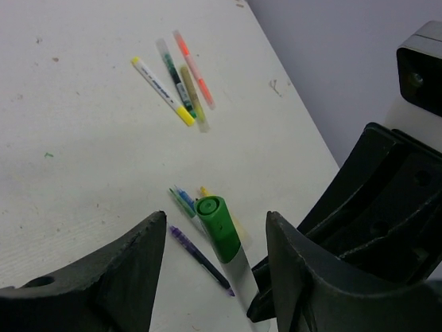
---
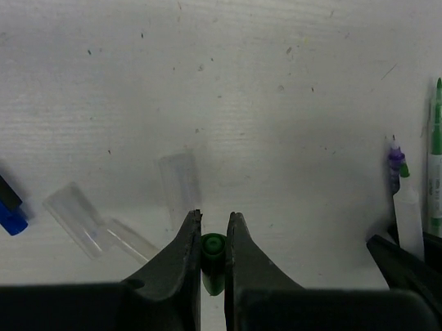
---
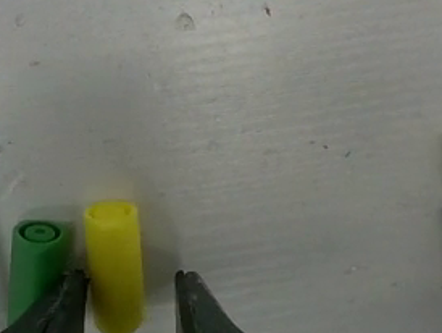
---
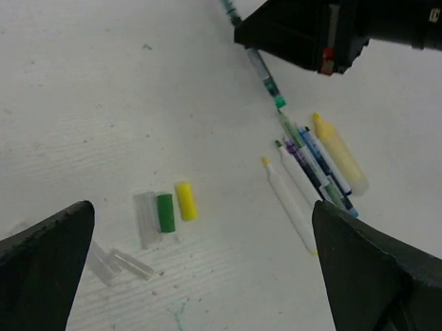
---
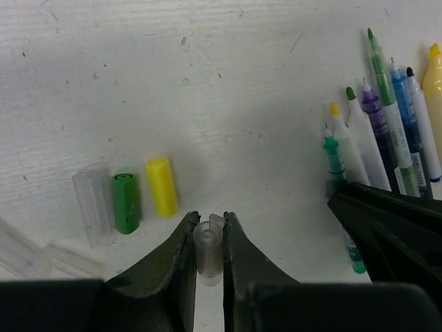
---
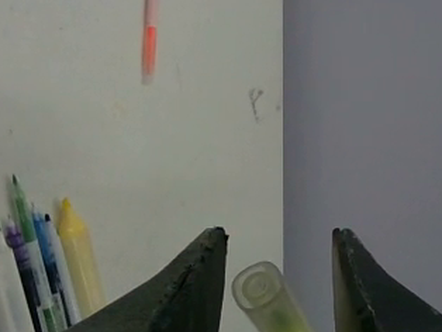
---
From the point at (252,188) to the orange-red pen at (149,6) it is 27 cm.
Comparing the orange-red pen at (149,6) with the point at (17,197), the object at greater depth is the orange-red pen at (149,6).
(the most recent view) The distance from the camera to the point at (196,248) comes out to 13 cm.
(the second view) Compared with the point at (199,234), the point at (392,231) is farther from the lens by 9 cm.
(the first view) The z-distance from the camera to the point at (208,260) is 38 cm.
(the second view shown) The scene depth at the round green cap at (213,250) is 12 cm.
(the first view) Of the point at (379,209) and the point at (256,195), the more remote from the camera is the point at (256,195).
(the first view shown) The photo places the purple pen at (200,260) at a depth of 37 cm.
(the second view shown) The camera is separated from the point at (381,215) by 20 cm.
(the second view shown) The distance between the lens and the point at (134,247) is 18 cm.
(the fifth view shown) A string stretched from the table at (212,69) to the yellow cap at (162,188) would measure 7 cm.
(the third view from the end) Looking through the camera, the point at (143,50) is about 31 cm away.
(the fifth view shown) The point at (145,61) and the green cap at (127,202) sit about 7 cm from each other.
